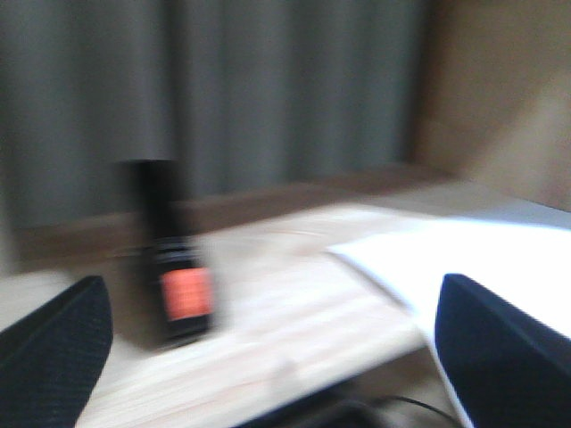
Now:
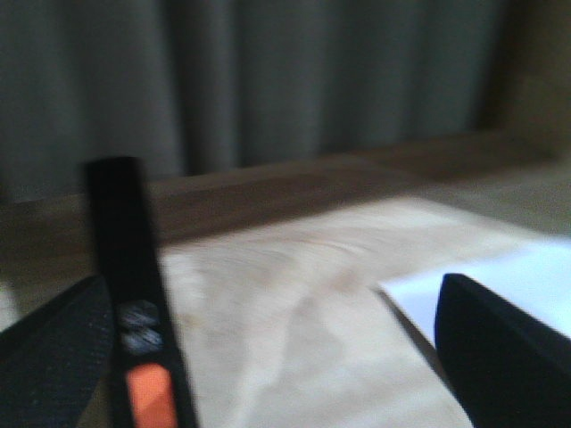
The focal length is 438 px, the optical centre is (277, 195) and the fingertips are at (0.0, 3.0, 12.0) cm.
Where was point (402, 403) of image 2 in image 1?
[349, 306]
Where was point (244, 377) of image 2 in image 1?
[243, 301]
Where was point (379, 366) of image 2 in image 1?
[332, 289]
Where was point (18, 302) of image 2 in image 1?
[72, 276]
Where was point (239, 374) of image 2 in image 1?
[240, 300]
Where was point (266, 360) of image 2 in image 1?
[255, 292]
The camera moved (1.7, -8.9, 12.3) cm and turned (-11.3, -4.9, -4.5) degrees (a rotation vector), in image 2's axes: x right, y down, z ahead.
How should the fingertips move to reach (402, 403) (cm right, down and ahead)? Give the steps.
In image 1: (349, 306)
Lens distortion: small
Corrected for the turn = (349, 306) rotated by (11.3, 4.9, 4.5) degrees = (380, 225)
Disparity in y = 225 - 403 = -178 px
Pixels from centre = 225 - 195 = 30 px
Depth = (focal length * move down - pixels from centre * move ahead) / disparity = (438 * (-8.9) - 30 * 12.3) / (-178) = (-3898.2 - 369) / (-178) = -4267.2 / (-178) = 24.0 cm
Right of the camera = (x - centre x) * depth / focal length = (402 - 277) * 24.0 / 438 = 6.8 cm
Down from the camera = (y - centre y) * depth / focal length = (403 - 195) * 24.0 / 438 = 11.4 cm
Offset = (right, down, depth) - fingertips = (6.8, 11.4, 24.0) - (0.0, 3.0, 12.0) = (6.8, 8.4, 12.0) cm
Between the fingers? no
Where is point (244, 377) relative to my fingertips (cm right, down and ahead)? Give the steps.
In image 1: (243, 301)
Lens distortion: small
Corrected for the turn = (243, 301) rotated by (11.3, 4.9, 4.5) degrees = (276, 211)
Disparity in y = 211 - 377 = -166 px
Pixels from centre = 211 - 195 = 16 px
Depth = (focal length * move down - pixels from centre * move ahead) / disparity = (438 * (-8.9) - 16 * 12.3) / (-166) = (-3898.2 - 196.8) / (-166) = -4095 / (-166) = 24.7 cm
Right of the camera = (x - centre x) * depth / focal length = (244 - 277) * 24.7 / 438 = -1.9 cm
Down from the camera = (y - centre y) * depth / focal length = (377 - 195) * 24.7 / 438 = 10.3 cm
Offset = (right, down, depth) - fingertips = (-1.9, 10.3, 24.7) - (0.0, 3.0, 12.0) = (-1.9, 7.3, 12.7) cm
Between the fingers? no
